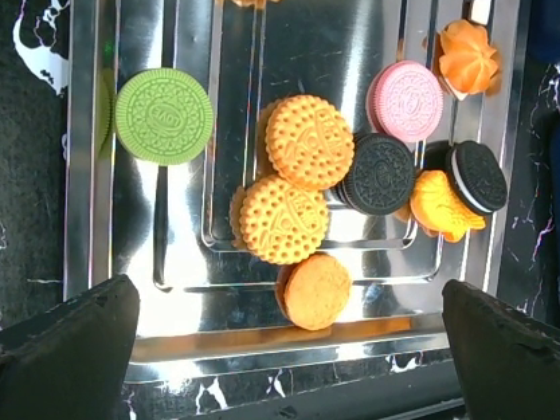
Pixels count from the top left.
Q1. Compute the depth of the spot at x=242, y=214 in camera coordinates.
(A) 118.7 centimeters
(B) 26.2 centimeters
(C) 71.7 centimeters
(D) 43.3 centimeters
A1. (B)

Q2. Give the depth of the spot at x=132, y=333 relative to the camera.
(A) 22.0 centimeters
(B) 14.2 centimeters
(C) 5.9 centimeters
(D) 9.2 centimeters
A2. (B)

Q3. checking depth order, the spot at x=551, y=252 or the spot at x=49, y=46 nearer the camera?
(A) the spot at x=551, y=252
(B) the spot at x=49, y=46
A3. (B)

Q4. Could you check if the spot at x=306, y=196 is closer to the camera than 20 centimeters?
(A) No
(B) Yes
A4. (A)

